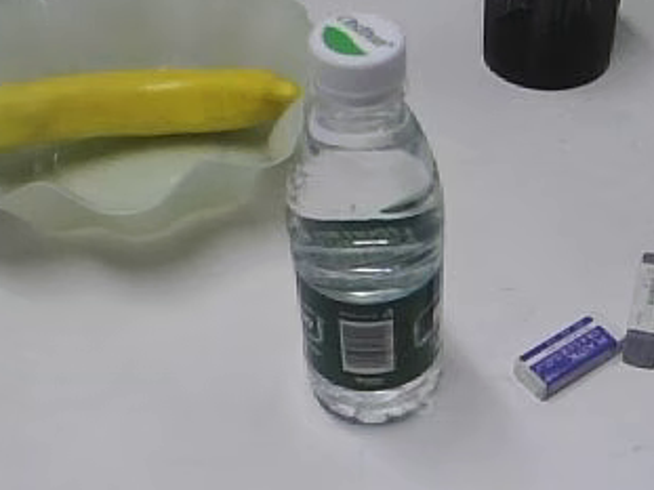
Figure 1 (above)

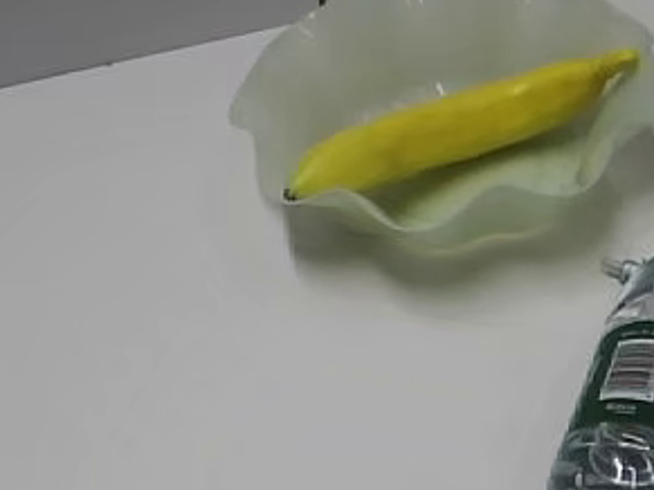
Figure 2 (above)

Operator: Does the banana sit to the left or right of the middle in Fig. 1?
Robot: Left
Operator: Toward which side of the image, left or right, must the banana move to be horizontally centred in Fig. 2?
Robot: Left
